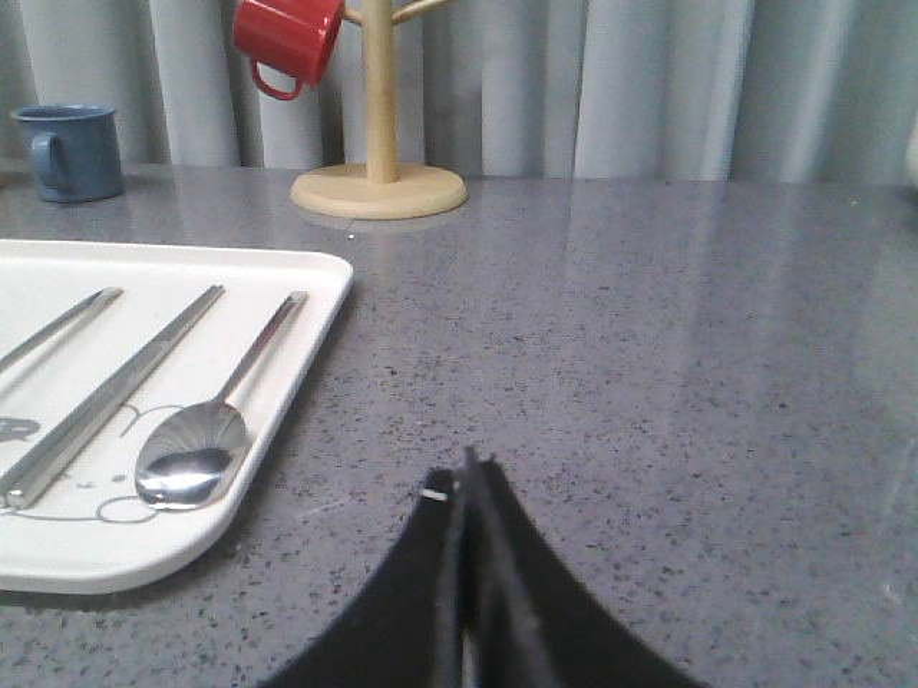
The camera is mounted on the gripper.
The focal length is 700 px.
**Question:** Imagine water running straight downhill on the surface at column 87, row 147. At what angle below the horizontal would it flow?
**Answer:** ~87°

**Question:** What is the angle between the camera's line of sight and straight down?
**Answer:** ~63°

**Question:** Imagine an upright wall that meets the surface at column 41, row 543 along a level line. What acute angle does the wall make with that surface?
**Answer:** ~89°

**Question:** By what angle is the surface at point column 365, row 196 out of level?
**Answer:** ~3°

